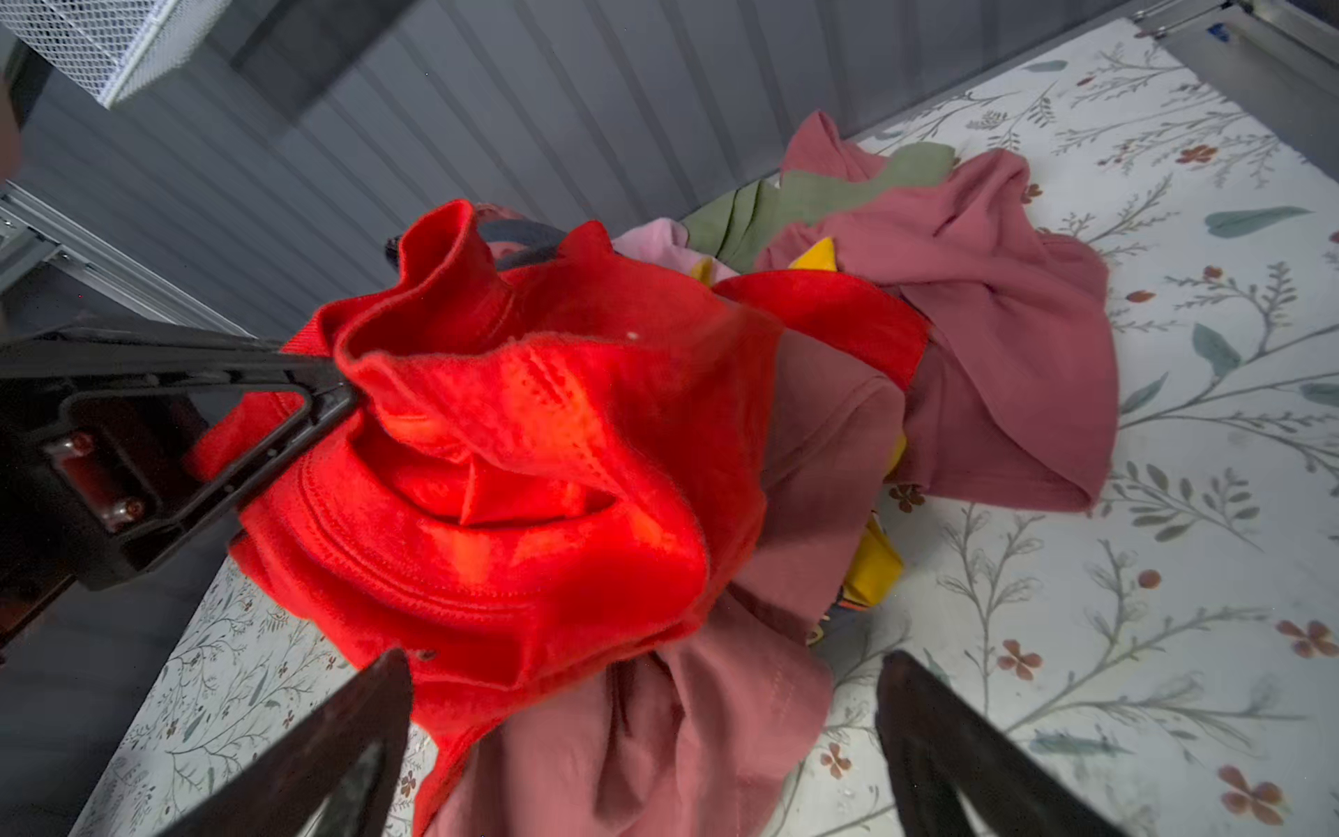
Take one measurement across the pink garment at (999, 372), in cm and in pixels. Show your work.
Real size ≈ 19.3 cm
Edge pixels: (882, 194), (1089, 507)
Size in pixels = √((1089 - 882)² + (507 - 194)²) = 375 px
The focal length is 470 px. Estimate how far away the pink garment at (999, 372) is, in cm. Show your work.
Distance = focal length × real size / size in pixels = 470 × 19.3 / 375 = 24.2 cm
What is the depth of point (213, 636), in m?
0.586
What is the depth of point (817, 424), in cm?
19.1
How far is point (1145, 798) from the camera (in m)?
0.162
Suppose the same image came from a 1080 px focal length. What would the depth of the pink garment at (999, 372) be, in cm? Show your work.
Distance = focal length × real size / size in pixels = 1080 × 19.3 / 375 = 55.6 cm
